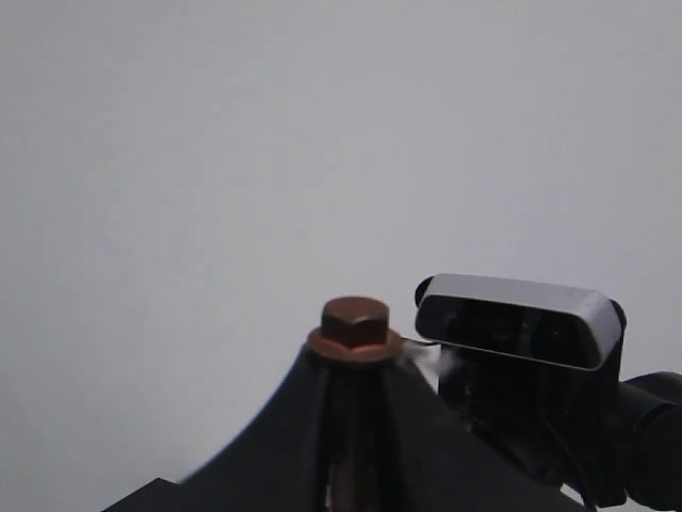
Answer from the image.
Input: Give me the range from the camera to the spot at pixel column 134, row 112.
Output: 706 millimetres.
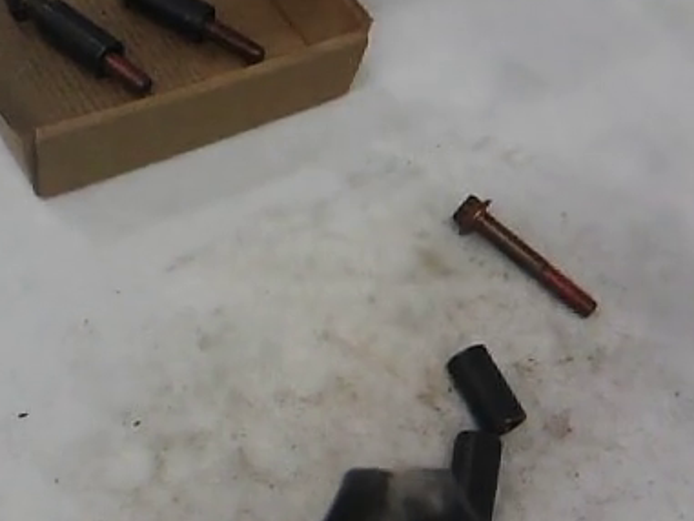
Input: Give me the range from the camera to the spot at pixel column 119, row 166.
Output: 372 millimetres.
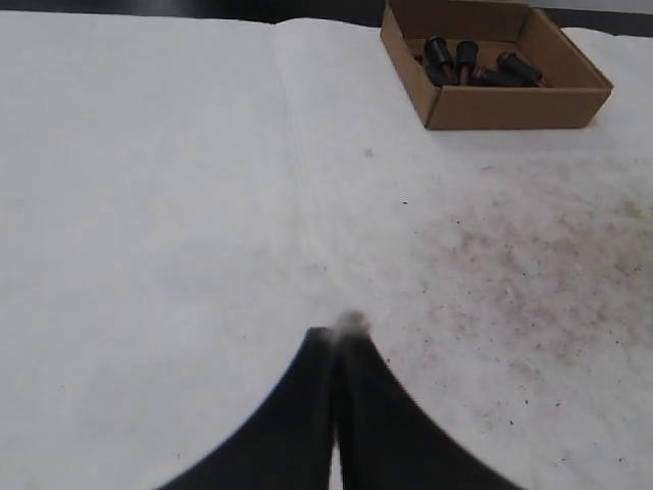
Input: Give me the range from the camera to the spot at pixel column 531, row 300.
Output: 308 millimetres.
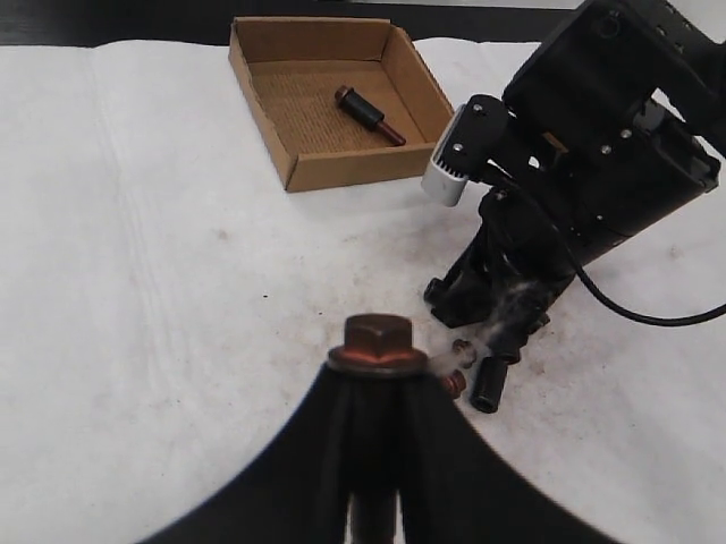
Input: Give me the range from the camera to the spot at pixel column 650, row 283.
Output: 495 millimetres.
